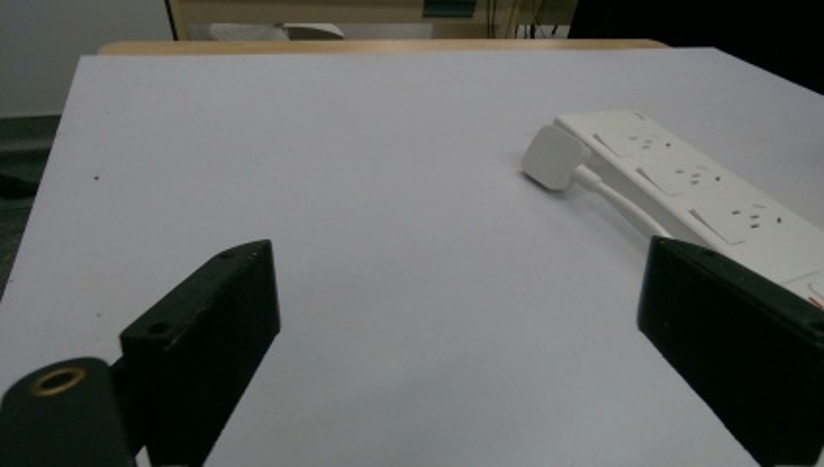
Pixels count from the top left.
> Verify: width of the plug > 0.07 meters? Yes or no?
No.
> How far into the scene is the plug, counting from the camera? Measure in meters. Just the number.
0.278
